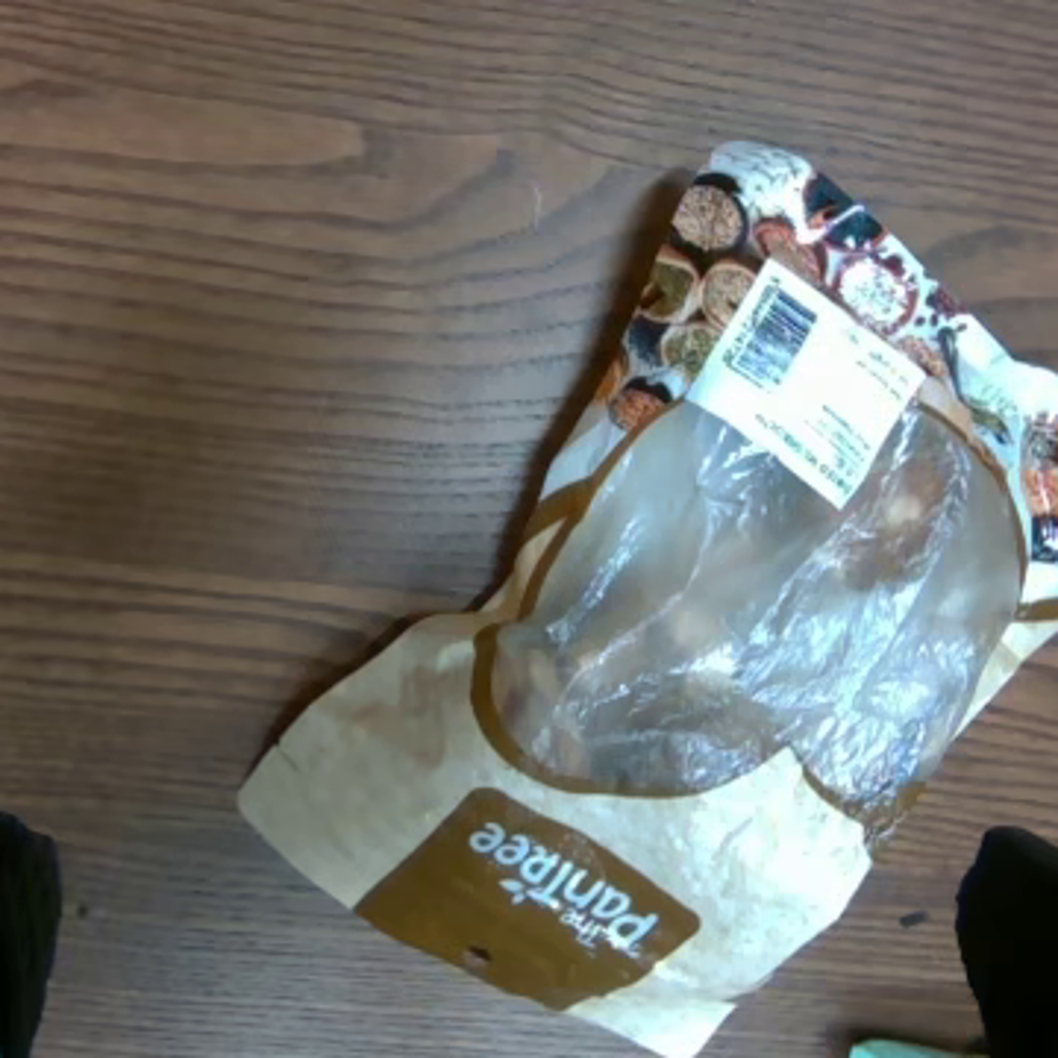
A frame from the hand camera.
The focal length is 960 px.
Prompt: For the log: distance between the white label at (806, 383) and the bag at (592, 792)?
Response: 106 mm.

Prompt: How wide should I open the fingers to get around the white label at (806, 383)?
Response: 43 mm.

